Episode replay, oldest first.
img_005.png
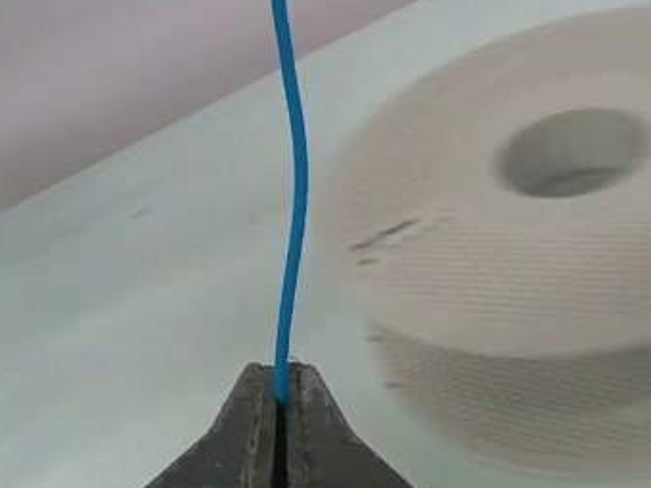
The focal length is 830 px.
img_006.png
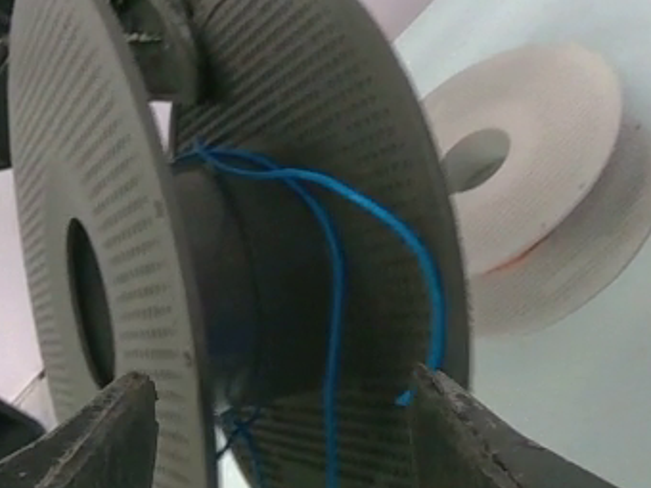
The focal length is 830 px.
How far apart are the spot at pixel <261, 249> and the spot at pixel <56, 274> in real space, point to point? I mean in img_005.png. I get 14.8 cm.
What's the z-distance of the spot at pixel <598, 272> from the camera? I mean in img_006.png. That's 51.0 cm.
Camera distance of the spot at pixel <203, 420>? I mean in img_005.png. That's 36.2 cm.
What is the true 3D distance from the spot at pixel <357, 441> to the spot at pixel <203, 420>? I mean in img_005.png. Best guess: 27.0 cm.
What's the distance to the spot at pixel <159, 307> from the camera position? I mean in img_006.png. Roughly 17.6 cm.
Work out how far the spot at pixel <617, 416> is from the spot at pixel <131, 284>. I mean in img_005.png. I get 28.1 cm.
